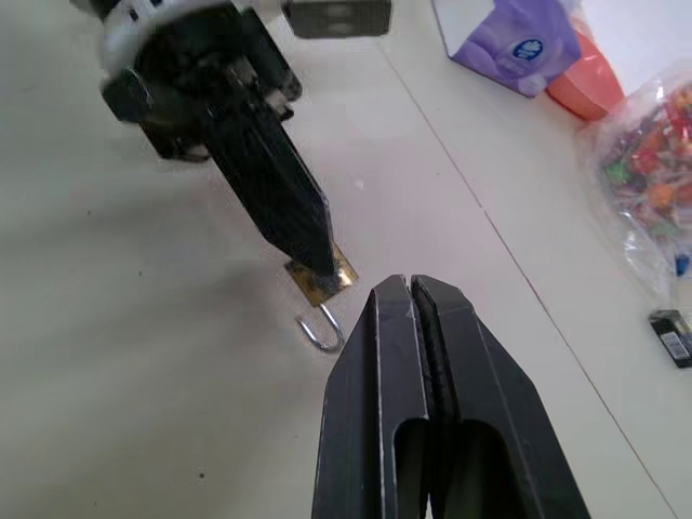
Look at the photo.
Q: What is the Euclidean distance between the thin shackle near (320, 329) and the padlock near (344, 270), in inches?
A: 1.1
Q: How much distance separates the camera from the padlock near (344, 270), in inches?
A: 7.2
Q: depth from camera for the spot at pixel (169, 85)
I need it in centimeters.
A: 14.5
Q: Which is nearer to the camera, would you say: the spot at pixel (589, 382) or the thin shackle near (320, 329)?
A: thin shackle near (320, 329)
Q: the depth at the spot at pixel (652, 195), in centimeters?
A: 37.8
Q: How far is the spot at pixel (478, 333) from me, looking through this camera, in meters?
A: 0.070
